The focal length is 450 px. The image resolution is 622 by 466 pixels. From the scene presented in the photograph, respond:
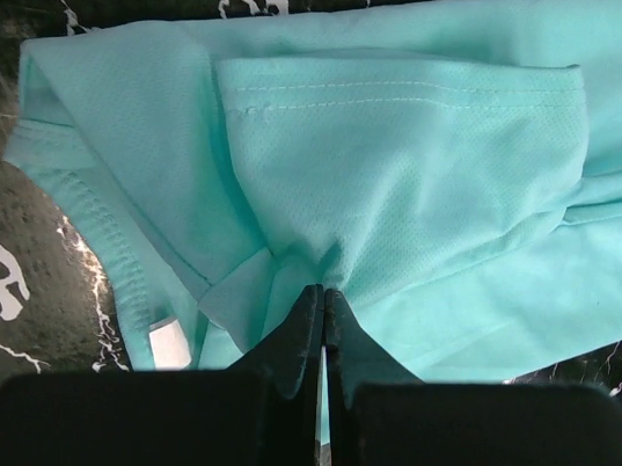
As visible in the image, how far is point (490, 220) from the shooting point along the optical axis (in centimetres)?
17.9

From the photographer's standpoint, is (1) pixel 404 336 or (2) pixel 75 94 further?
(1) pixel 404 336

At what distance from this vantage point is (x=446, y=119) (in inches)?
6.42

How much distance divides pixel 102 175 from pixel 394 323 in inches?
5.94

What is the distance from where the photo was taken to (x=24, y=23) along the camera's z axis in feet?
0.468

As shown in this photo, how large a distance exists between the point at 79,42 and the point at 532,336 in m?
0.267

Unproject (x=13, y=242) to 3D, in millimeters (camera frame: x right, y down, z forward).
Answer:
(-108, 4, 168)

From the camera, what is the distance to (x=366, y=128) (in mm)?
154

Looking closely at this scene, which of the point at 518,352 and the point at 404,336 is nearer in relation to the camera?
the point at 404,336

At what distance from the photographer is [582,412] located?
3.1 centimetres

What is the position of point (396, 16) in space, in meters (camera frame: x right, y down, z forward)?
(0.033, -0.082, 0.171)

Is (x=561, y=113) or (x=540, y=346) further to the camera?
(x=540, y=346)

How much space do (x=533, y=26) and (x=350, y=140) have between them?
0.360 feet

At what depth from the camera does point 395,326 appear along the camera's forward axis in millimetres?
232

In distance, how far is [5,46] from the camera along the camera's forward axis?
14.4 cm

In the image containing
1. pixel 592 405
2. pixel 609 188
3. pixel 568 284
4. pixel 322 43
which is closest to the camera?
pixel 592 405

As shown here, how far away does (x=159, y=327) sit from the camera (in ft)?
0.623

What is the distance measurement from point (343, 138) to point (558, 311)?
0.636 ft

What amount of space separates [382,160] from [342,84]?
29mm

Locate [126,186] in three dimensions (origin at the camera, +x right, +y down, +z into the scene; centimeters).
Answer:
(-5.9, -1.5, 14.8)

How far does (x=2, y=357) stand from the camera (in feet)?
0.605

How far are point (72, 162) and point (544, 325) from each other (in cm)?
25.9

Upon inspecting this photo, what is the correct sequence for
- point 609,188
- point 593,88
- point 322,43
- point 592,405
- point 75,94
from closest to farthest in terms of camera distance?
point 592,405 → point 75,94 → point 322,43 → point 593,88 → point 609,188
